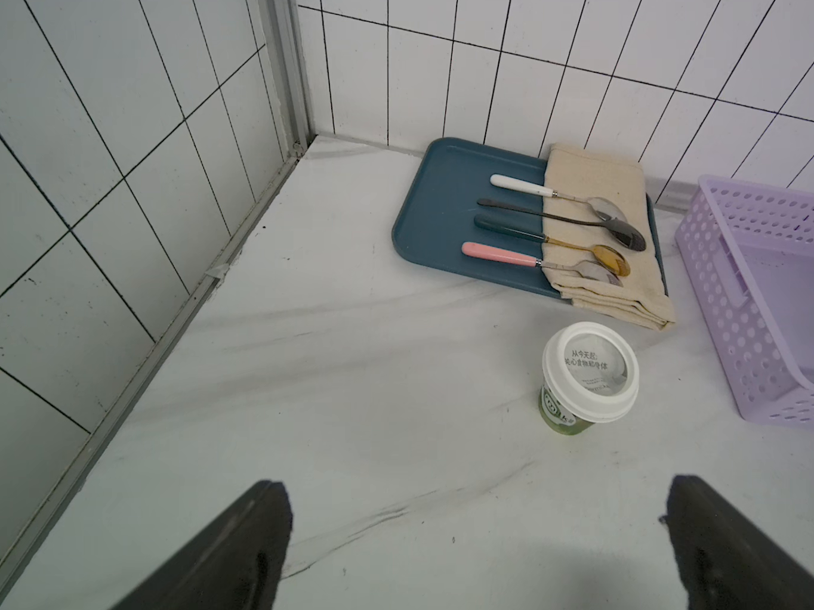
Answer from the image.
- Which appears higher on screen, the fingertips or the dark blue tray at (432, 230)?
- the dark blue tray at (432, 230)
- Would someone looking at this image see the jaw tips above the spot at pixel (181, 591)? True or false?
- true
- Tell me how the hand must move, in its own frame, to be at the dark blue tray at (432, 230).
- left 0.035m / down 0.086m / forward 0.365m
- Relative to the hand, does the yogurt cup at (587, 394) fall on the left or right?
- right
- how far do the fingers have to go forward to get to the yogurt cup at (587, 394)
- 0.147m
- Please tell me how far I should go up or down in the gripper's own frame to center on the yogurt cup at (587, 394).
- down 0.111m
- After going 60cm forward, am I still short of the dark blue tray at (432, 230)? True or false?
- false
